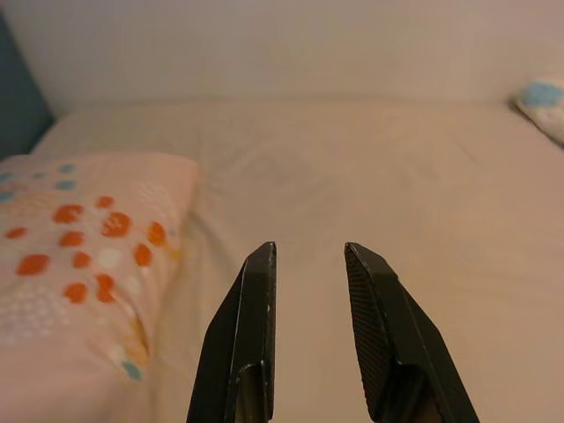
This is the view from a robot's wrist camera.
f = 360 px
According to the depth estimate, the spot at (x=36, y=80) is 32.3 in from the camera.
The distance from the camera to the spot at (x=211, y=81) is 33.9 in.
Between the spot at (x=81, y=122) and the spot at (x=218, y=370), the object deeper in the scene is the spot at (x=81, y=122).
